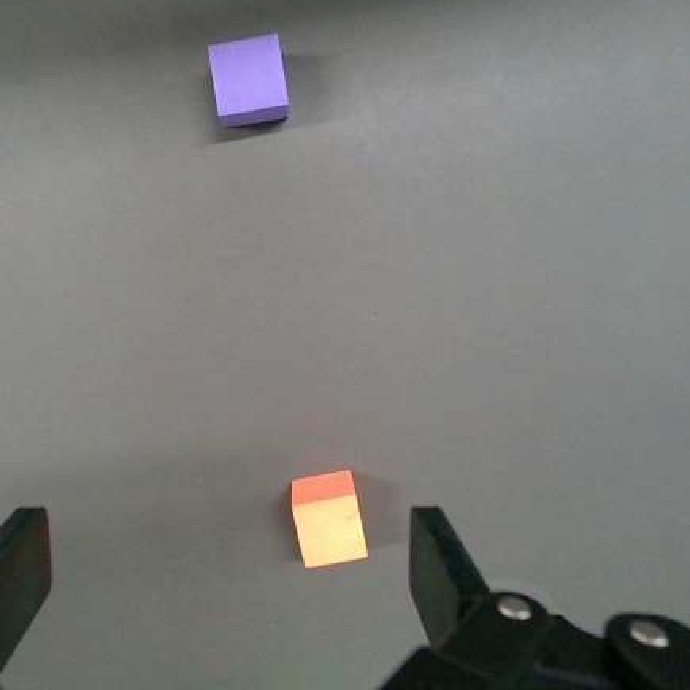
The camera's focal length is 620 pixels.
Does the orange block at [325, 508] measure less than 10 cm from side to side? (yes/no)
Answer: yes
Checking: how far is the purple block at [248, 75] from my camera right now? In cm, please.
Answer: 53.2
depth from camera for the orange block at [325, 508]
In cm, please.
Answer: 57.2
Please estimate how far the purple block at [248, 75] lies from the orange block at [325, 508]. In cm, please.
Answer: 39.8
